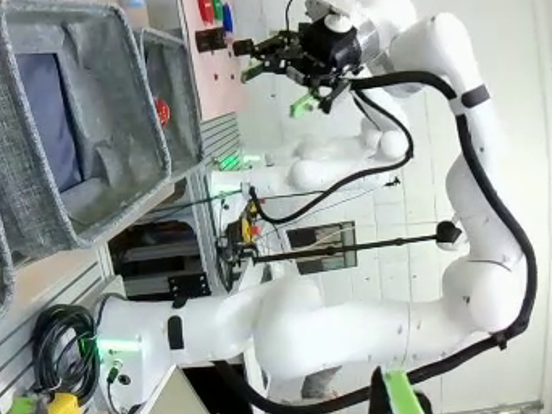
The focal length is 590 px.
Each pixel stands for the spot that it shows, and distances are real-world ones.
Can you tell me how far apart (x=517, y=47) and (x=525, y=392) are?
234.4cm

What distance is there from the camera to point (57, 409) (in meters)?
0.723

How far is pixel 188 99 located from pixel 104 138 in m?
0.335

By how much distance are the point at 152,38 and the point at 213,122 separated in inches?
54.67

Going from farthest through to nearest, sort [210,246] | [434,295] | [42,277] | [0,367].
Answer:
[434,295]
[210,246]
[0,367]
[42,277]

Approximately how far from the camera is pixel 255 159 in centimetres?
264.1

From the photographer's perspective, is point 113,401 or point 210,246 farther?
point 210,246

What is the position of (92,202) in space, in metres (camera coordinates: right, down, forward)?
(-0.207, -0.006, 0.640)

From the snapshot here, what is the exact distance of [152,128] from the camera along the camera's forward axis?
69.5cm

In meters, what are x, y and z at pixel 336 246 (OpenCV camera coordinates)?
(0.271, 0.173, 2.585)

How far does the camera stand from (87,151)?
2.255 feet

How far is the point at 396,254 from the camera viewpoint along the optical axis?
3.630 m

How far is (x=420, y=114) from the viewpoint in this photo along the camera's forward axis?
10.957 feet

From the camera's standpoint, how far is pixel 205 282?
205.2 centimetres

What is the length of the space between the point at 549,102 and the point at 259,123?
1.768m

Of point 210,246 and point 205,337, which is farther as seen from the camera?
point 210,246

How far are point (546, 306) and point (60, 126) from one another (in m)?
3.690

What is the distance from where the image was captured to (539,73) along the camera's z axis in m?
3.177

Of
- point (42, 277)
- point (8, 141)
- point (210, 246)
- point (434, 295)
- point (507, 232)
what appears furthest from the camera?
point (434, 295)

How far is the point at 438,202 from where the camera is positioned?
3479 mm

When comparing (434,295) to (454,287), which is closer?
(454,287)

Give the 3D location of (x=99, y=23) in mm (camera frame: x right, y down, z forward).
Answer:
(-205, -222, 652)

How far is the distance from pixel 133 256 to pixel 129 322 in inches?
63.57
